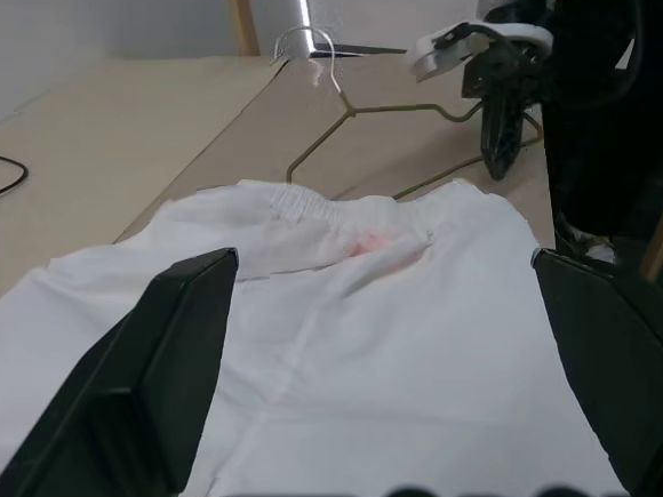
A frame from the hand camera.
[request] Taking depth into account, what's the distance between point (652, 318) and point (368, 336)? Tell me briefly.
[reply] The distance from point (652, 318) to point (368, 336) is 9.5 in.
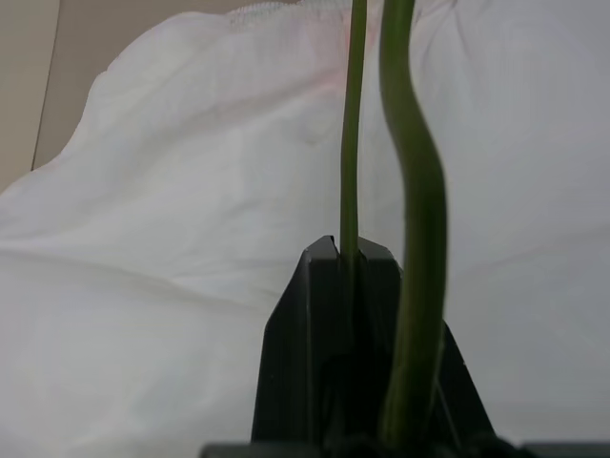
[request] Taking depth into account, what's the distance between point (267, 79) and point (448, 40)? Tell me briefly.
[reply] The distance from point (267, 79) to point (448, 40) is 4.4 in.
